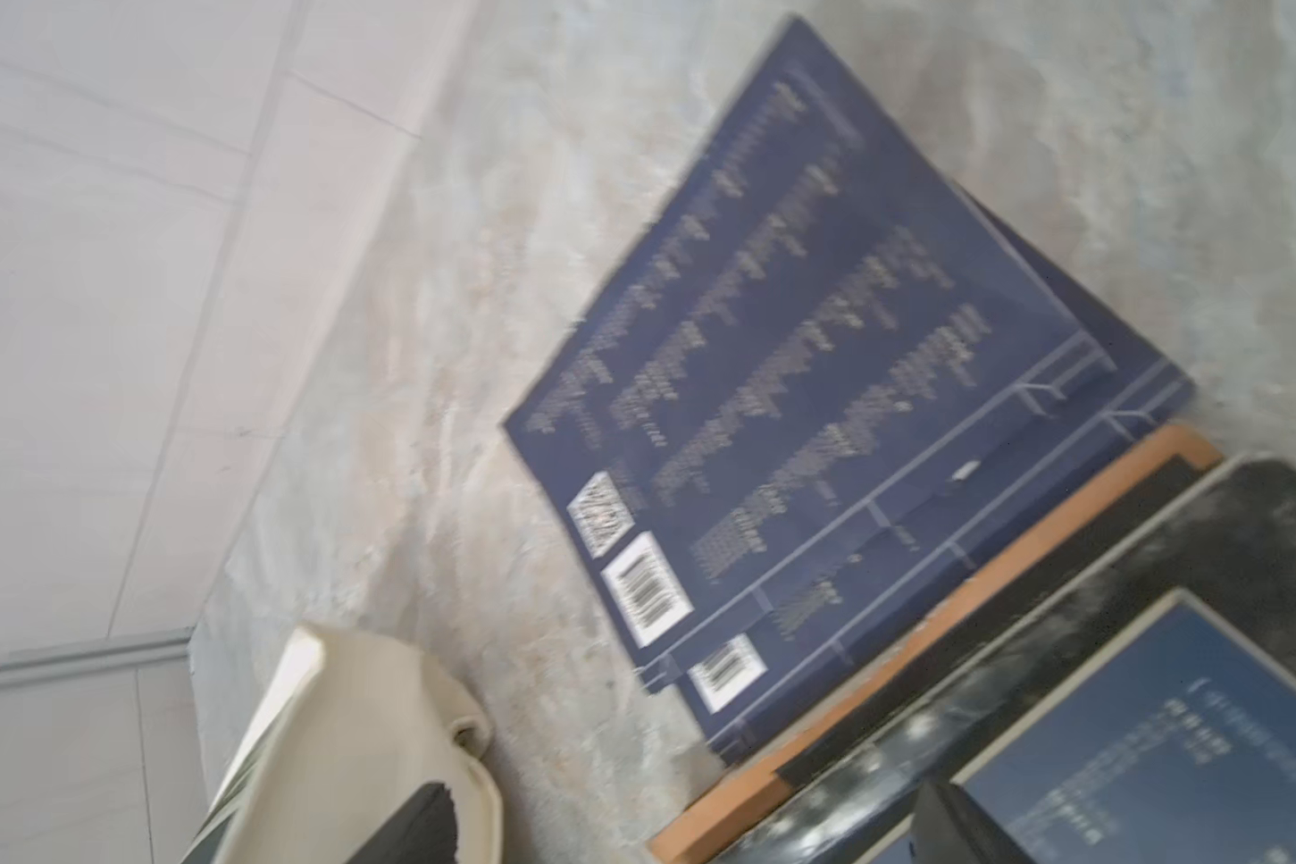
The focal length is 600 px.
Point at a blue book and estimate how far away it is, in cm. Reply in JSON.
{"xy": [819, 338], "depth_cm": 20.0}
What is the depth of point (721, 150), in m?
0.23
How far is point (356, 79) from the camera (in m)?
0.38
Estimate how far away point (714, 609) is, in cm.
22.8
